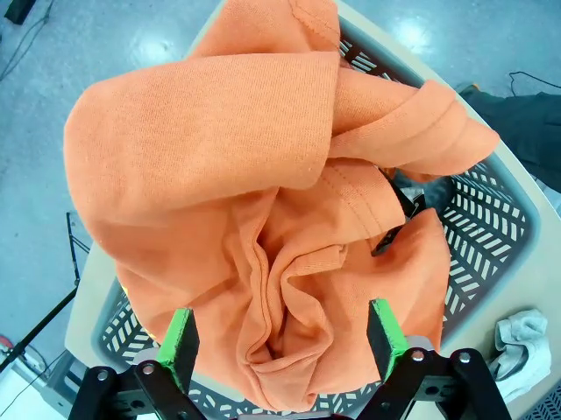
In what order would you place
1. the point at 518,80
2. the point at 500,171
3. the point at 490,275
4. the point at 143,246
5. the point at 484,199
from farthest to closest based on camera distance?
the point at 518,80
the point at 484,199
the point at 490,275
the point at 500,171
the point at 143,246

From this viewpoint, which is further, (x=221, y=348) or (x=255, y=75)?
(x=221, y=348)

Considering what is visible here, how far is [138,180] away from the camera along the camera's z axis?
109 mm

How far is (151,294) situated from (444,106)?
17.7 centimetres

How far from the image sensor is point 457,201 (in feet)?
0.885

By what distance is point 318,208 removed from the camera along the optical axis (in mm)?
144

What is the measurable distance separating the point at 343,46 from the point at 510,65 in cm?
134.2

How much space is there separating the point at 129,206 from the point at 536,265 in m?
0.441

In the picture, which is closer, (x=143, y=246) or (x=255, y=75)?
(x=255, y=75)

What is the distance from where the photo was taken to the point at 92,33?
1033 mm

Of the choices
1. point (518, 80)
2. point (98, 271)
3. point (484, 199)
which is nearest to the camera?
point (484, 199)

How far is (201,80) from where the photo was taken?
10.6 cm

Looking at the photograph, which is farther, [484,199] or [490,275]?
[484,199]

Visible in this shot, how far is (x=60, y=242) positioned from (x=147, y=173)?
1.643 meters

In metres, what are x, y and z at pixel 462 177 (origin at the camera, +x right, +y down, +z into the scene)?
(0.151, -0.028, 0.231)

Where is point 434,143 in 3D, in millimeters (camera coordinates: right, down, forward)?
(64, -27, 118)

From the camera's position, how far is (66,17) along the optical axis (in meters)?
1.001

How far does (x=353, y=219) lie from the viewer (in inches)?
5.62

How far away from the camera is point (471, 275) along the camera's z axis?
0.209 meters

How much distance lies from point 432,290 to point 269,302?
11.2 centimetres

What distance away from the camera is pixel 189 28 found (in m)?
1.031

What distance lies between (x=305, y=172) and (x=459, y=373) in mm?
86

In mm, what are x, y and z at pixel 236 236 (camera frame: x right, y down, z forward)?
(-21, 13, 156)
